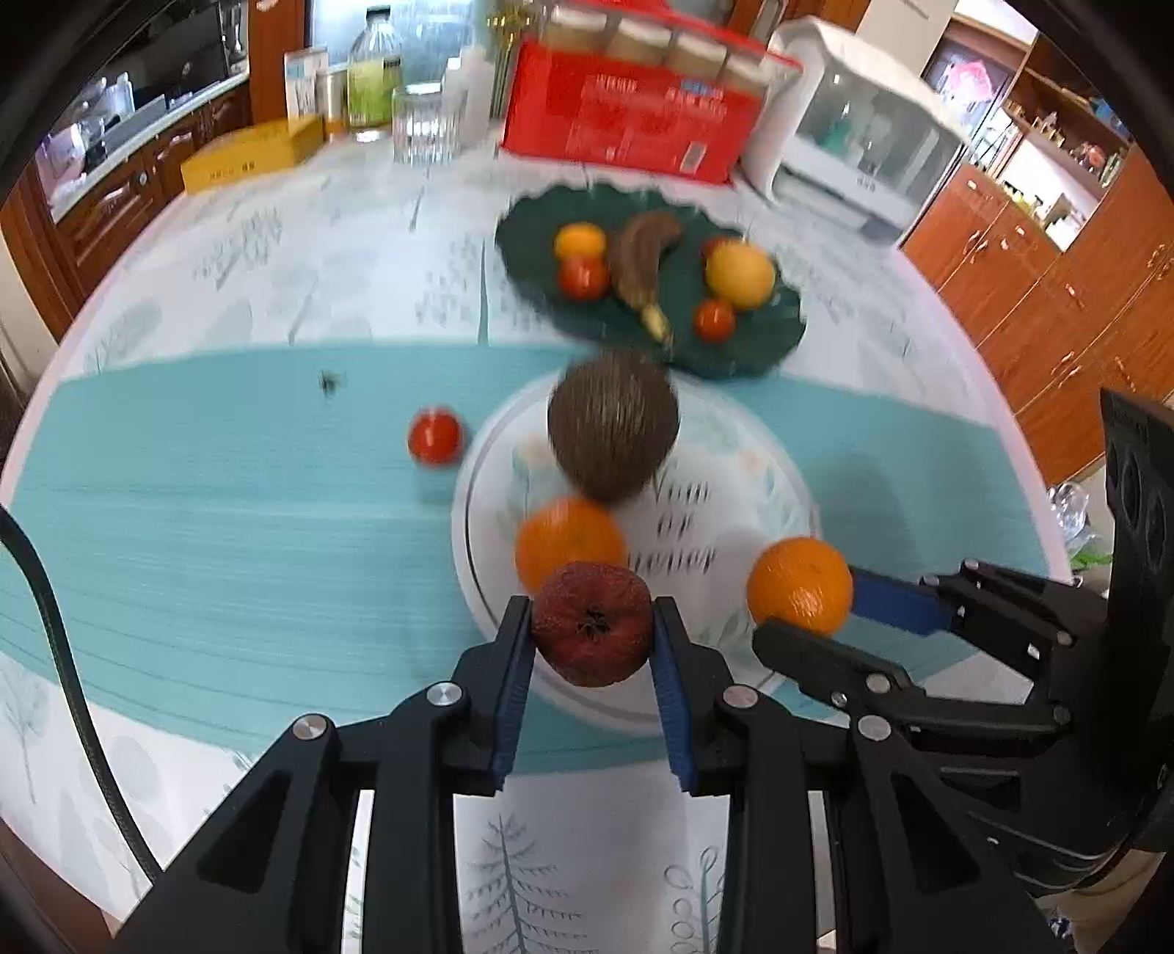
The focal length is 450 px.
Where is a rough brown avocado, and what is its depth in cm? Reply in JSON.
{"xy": [613, 434], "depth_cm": 18.4}
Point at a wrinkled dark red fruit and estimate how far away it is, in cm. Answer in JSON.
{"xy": [591, 639], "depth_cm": 10.3}
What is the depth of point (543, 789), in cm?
15.7
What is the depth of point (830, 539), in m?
0.244
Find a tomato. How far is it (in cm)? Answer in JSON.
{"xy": [435, 439], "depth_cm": 19.6}
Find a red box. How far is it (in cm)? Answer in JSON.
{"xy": [632, 118], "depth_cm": 35.7}
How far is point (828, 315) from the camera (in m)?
0.364
